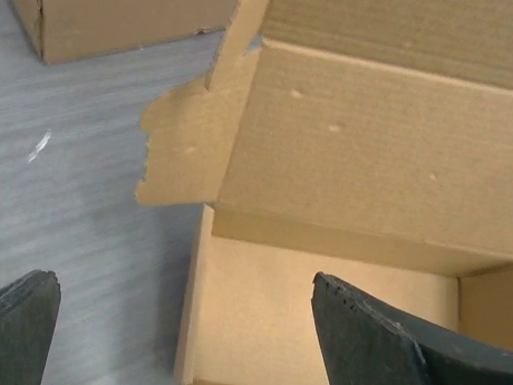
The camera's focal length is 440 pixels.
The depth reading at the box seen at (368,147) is 18.7 cm.
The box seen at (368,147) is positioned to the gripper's right.
